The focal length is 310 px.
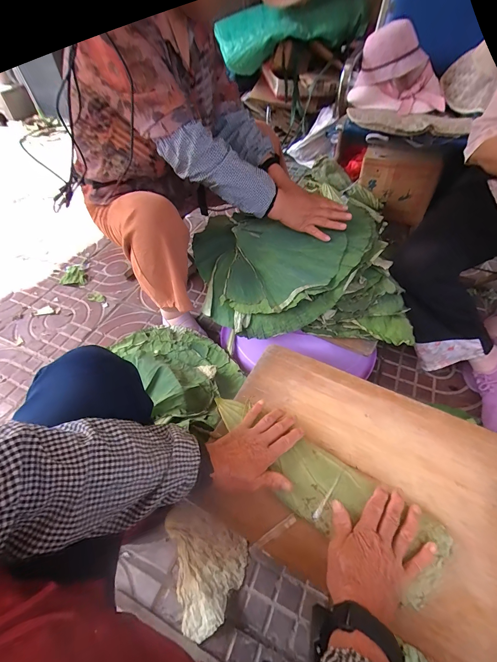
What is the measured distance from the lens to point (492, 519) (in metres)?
0.450

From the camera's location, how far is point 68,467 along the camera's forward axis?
0.308 metres

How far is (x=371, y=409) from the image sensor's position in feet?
1.828

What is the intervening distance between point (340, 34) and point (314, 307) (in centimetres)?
174.4

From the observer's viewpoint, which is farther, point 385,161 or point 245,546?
point 385,161

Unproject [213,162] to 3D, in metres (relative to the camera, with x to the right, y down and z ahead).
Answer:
(-0.077, -0.370, 0.677)

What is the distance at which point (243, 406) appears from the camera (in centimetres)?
54.3

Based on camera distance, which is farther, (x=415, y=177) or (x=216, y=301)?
(x=415, y=177)

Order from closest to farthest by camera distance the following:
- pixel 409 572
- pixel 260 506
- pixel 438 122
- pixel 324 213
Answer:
pixel 409 572
pixel 260 506
pixel 324 213
pixel 438 122

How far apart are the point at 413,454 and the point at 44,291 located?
1.332 metres

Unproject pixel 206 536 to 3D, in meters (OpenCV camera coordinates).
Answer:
(-0.091, 0.445, 0.668)

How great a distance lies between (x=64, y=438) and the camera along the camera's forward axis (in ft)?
1.057

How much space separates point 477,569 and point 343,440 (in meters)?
0.227

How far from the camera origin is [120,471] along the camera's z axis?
34.3 cm

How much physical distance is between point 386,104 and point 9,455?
157.0cm

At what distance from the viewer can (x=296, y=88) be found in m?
1.760

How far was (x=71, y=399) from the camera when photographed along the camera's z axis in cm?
41.7

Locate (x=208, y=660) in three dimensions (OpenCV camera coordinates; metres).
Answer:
(-0.071, 0.581, 0.543)

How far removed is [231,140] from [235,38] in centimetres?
134.2

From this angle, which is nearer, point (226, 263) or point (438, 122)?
point (226, 263)

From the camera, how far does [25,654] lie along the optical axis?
18.5 centimetres

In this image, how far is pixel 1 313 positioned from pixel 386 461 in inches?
52.55

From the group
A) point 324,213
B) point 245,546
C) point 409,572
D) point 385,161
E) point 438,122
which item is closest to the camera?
point 409,572
